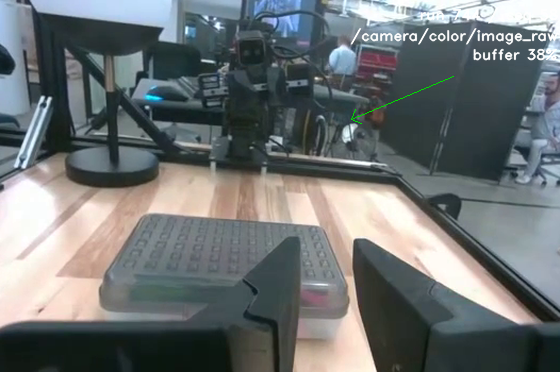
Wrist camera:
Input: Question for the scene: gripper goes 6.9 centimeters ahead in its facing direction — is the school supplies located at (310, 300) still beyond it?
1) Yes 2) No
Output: 1) Yes
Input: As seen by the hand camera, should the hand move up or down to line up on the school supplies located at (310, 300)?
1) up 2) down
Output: 2) down
